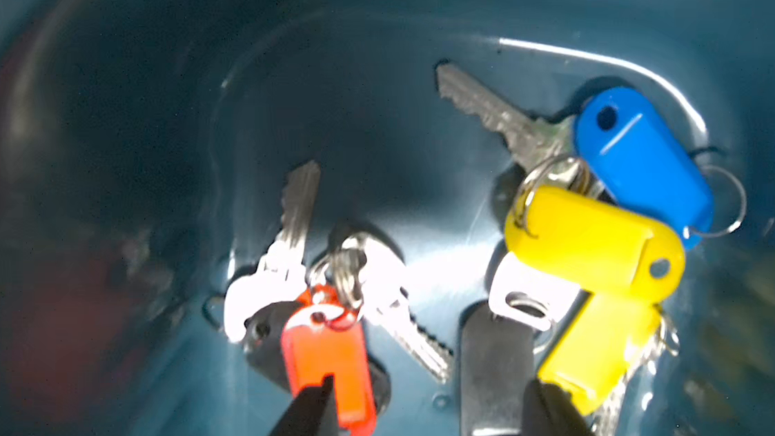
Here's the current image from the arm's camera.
Prompt: Sorting the red tag at (330, 356) and the black tag at (493, 383) by pixel x in descending order, which comes first, the red tag at (330, 356) or the black tag at (493, 383)?
A. the red tag
B. the black tag
Response: B. the black tag

Prompt: Which way would a fan aimed from the red tag at (330, 356) at the black tag at (493, 383) push the air, left or right as seen by the camera?
A. right
B. left
Response: A. right

